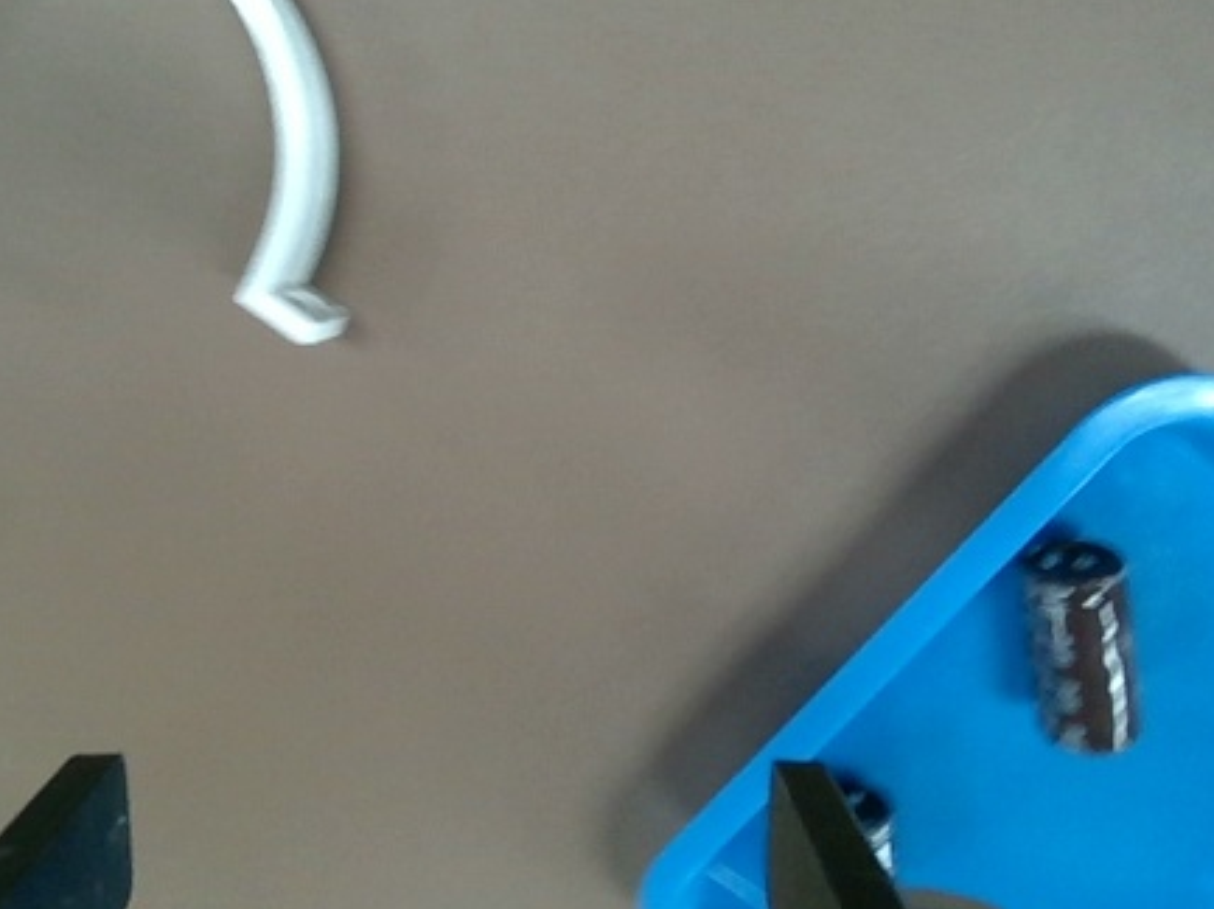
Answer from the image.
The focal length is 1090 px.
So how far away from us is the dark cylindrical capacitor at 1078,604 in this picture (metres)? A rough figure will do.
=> Close to 0.32 m.
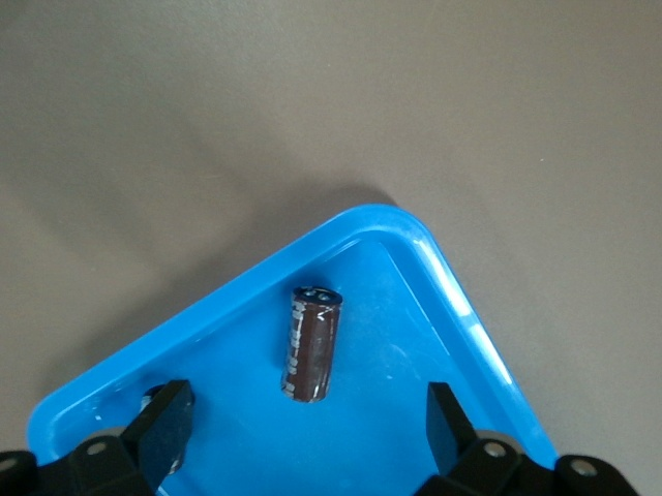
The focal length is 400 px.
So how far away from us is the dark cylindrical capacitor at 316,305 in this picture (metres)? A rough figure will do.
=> Close to 0.21 m.
